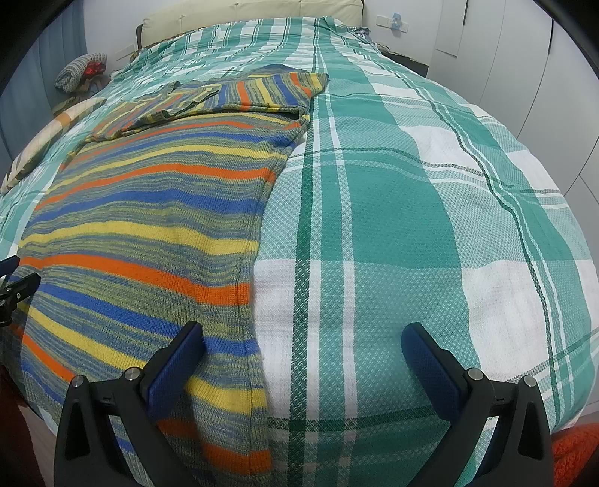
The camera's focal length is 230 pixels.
point <211, 296> z distance from camera (centimetres): 9.8
point <161, 349> observed depth (centimetres): 7.2
point <390, 219> depth from viewpoint (centimetres): 12.2
depth of point <213, 87> (centimetres): 25.8
camera range to point <296, 369> (centimetres): 8.4
